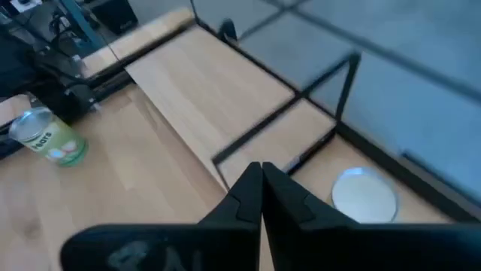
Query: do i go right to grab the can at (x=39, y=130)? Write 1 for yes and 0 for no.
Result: 0
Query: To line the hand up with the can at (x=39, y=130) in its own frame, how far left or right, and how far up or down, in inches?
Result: Aligning the claw with the can at (x=39, y=130) in the gripper frame takes 13.5 in to the left and 3.1 in down.
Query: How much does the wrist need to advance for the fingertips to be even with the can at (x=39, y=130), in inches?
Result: The gripper's remaining advance to be level with the can at (x=39, y=130) is 10.9 in.
